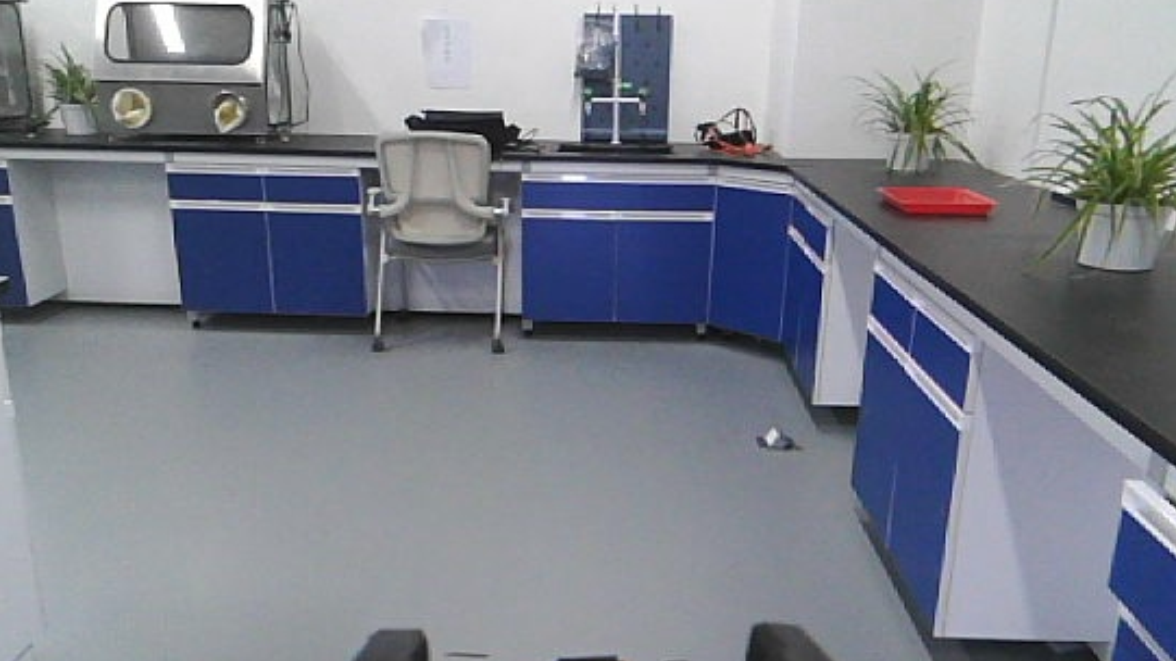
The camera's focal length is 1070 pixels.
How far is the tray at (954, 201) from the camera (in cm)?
273.7
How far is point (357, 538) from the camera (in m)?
2.673
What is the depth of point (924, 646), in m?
2.222
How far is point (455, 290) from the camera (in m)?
4.816
